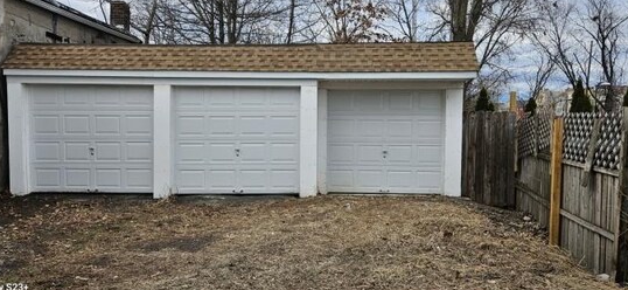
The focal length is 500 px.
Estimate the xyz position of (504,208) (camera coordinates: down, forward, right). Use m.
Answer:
(1.18, 9.29, 3.54)

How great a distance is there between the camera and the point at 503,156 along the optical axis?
9.38m

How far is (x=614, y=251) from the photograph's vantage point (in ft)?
15.2

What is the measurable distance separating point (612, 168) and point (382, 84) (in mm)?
5510

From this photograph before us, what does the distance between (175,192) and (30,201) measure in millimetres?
2520

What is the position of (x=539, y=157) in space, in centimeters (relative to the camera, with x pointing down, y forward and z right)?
(18, 750, 339)

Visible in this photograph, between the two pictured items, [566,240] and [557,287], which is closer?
[557,287]

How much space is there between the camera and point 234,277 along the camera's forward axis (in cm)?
489

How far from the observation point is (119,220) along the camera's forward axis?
7.92 meters

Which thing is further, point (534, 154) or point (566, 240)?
point (534, 154)

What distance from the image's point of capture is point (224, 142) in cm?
997

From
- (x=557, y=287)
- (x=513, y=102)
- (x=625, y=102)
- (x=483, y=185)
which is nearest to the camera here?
(x=557, y=287)

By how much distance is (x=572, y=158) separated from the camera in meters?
5.93

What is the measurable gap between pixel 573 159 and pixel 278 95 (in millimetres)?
5601

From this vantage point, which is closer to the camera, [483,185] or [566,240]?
[566,240]

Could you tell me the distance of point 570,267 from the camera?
5.31m

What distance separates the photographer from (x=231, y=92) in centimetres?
989

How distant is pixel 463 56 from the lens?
9652 millimetres

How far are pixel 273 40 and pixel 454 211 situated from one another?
650 inches

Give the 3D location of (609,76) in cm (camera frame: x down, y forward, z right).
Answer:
(-449, 3275, 1947)

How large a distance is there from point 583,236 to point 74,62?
8.98 meters

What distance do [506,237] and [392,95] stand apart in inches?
167

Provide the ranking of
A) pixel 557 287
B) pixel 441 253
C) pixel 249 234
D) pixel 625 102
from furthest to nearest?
1. pixel 625 102
2. pixel 249 234
3. pixel 441 253
4. pixel 557 287
